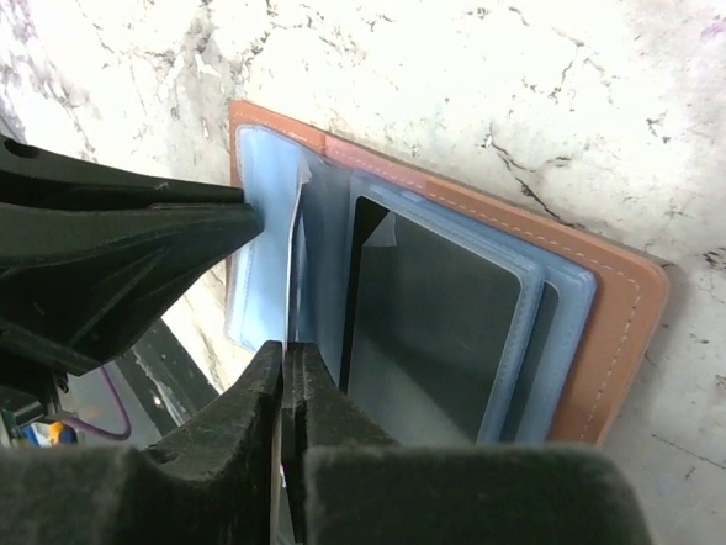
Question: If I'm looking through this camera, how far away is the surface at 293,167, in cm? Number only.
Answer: 17.6

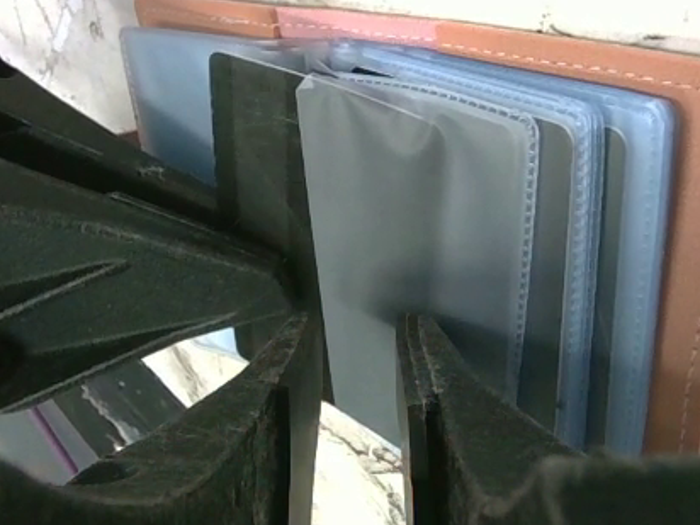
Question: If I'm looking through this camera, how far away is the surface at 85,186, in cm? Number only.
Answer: 16.1

